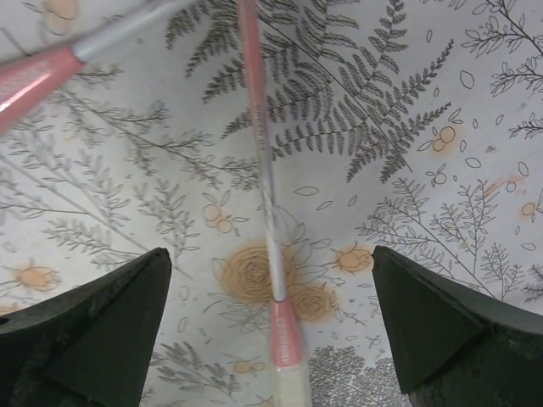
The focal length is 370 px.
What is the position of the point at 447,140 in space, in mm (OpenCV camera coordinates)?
(90, -32, 186)

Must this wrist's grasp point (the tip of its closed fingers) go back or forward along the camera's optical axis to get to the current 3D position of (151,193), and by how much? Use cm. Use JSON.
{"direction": "forward", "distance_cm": 2.9}

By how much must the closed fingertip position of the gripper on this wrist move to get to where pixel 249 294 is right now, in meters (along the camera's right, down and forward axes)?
(-0.012, 0.034, 0.067)

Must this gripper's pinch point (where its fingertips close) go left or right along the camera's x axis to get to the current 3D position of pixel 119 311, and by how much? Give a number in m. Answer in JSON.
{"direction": "left", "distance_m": 0.041}

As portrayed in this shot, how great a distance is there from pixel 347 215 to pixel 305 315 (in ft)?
0.240

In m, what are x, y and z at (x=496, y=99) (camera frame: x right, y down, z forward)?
(0.111, -0.051, 0.179)

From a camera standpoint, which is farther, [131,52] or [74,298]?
[131,52]

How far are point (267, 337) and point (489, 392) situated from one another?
17.8 cm

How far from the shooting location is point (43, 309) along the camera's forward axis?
0.275 feet

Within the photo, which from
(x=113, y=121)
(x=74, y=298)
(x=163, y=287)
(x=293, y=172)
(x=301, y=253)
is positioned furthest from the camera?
(x=301, y=253)

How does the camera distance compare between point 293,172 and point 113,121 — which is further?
point 293,172

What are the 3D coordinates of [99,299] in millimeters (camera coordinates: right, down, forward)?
(-43, 24, 90)

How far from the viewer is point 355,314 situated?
0.770 ft

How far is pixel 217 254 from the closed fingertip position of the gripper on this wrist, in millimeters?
59

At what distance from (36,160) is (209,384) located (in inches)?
6.99

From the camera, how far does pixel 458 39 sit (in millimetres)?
163

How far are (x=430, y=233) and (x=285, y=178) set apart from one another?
0.095m

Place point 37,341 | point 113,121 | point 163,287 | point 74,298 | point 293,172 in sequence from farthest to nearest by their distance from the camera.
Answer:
point 293,172 > point 113,121 > point 163,287 > point 74,298 > point 37,341

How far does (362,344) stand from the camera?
0.819 feet

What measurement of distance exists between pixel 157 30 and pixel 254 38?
39 millimetres

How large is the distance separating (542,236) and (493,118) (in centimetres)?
9.4

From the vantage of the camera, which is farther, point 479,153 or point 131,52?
point 479,153

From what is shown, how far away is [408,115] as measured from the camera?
177 mm

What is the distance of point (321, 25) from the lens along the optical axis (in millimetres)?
153

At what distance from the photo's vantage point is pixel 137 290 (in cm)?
11.2

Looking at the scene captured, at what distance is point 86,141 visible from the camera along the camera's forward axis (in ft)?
0.533

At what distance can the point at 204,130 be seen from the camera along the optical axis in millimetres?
167
